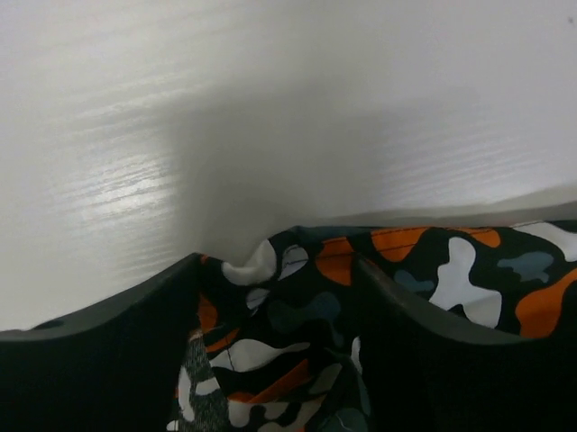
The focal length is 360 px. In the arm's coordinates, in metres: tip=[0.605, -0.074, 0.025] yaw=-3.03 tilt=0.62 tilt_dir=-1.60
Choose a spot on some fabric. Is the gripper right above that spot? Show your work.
Fabric: at (271, 364)
Spot straight below the gripper: (274, 258)
Gap right in the picture ≈ -0.001 m
Gap up in the picture ≈ -0.038 m
Picture right, in the arm's axes = (cos(yaw), sin(yaw)) = (cos(-3.03), sin(-3.03)) = (-0.994, -0.111)
Picture up, in the arm's axes = (-sin(yaw), cos(yaw)) = (0.111, -0.994)
Move = gap right × picture right + gap up × picture up = -0.001 × (-0.994, -0.111) + (-0.038) × (0.111, -0.994) = (-0.003, 0.038) m
Goal = tip + move = (0.605, -0.074) + (-0.003, 0.038) = (0.602, -0.036) m
Length of the move = √((-0.003)² + 0.038²) = 0.038 m
Lined up (within 0.02 m)? 0.038 ≥ 0.02, so no
